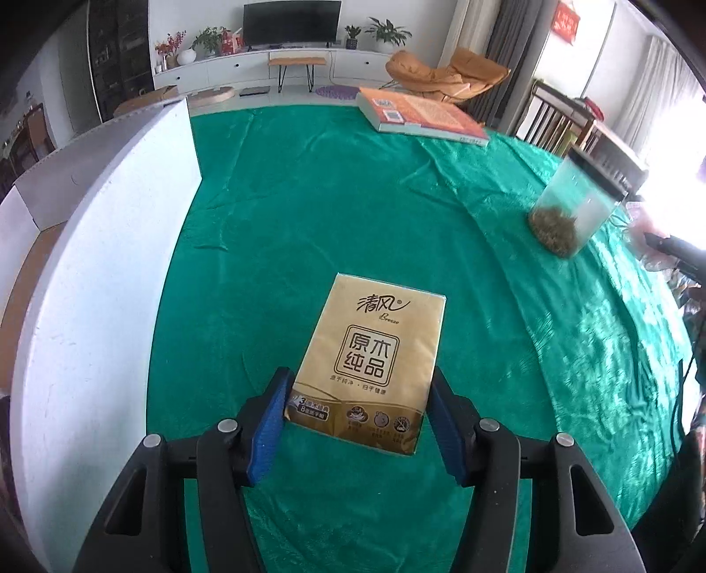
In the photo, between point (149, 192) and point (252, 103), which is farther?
point (252, 103)

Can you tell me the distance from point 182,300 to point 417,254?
0.196 m

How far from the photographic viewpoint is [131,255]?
118mm

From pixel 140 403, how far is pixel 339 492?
0.423 feet

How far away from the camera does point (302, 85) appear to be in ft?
6.025

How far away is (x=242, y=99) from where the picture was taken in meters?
1.590

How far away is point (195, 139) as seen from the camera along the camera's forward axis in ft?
0.968

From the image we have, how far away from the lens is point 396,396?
0.329 feet

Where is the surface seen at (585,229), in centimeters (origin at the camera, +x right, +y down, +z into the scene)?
(26.7, -8.7, 22.6)

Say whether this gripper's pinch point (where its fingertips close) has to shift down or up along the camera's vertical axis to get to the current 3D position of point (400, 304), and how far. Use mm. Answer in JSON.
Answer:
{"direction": "up", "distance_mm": 34}

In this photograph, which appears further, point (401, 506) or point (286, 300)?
point (286, 300)

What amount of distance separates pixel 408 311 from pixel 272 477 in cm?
12.0

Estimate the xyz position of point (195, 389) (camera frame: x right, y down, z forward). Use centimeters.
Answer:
(-10.3, 5.5, 14.5)

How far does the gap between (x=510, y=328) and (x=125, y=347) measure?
0.275 meters

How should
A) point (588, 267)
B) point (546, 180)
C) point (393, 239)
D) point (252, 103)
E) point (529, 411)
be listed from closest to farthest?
point (529, 411)
point (393, 239)
point (588, 267)
point (546, 180)
point (252, 103)

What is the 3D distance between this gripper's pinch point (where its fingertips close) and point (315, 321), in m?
0.063

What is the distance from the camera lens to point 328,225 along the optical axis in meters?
0.231

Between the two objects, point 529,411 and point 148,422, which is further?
point 529,411

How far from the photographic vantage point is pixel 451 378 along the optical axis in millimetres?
175

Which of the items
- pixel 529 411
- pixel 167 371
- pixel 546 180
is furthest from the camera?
pixel 546 180

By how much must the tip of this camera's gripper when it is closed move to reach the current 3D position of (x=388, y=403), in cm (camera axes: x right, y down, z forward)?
(1.2, 0.4, -3.2)

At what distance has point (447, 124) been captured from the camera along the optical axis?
36.9cm

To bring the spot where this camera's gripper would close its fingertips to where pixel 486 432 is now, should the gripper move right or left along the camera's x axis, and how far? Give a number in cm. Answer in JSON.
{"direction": "right", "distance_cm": 3.9}

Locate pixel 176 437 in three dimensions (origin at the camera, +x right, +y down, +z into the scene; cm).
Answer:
(-11.3, 8.4, 12.6)

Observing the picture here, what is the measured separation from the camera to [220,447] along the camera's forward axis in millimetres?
62

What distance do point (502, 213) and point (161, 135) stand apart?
1.169 feet

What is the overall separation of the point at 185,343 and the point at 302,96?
2273mm
